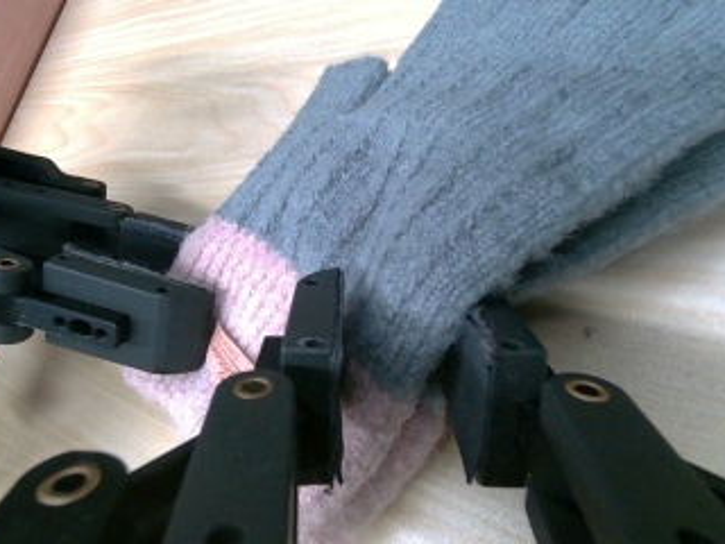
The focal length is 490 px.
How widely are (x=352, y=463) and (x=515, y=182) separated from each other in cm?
7.0

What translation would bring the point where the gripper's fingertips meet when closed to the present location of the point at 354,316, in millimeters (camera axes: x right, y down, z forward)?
(-6, 2, -15)

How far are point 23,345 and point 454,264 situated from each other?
22.4cm

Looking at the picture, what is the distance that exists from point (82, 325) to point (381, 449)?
0.078 metres

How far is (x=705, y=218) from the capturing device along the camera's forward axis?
106 millimetres

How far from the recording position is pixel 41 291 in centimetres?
11.6

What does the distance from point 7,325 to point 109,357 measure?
2.4 centimetres

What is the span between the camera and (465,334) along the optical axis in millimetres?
83

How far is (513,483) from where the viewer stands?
7.6cm

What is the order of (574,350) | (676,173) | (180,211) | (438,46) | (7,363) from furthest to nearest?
(7,363) → (180,211) → (438,46) → (574,350) → (676,173)

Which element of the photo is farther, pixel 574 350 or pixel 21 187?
pixel 21 187

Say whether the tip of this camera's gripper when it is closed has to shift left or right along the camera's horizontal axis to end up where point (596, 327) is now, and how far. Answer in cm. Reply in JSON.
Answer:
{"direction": "right", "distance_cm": 4.7}

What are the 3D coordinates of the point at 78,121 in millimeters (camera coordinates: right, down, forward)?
(-162, -86, 273)

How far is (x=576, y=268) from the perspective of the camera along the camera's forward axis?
0.104 meters

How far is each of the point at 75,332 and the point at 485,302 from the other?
96 mm

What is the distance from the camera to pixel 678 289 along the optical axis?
10.5 cm

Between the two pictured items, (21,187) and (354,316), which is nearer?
(354,316)

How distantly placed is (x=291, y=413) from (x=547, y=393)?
35 mm

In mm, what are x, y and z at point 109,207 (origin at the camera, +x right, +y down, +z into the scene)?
(-79, -20, 151)

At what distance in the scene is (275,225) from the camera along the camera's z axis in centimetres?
13.3

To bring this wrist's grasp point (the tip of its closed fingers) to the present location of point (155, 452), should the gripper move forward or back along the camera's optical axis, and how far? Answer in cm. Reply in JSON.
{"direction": "forward", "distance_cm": 5.1}

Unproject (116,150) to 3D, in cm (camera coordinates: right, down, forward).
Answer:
(-12.3, -6.1, 24.0)

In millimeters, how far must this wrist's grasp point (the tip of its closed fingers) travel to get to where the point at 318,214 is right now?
31

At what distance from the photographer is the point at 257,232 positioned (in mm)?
134

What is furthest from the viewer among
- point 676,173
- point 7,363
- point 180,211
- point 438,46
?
point 7,363

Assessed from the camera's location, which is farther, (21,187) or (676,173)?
(21,187)

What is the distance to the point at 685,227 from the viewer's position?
107 mm
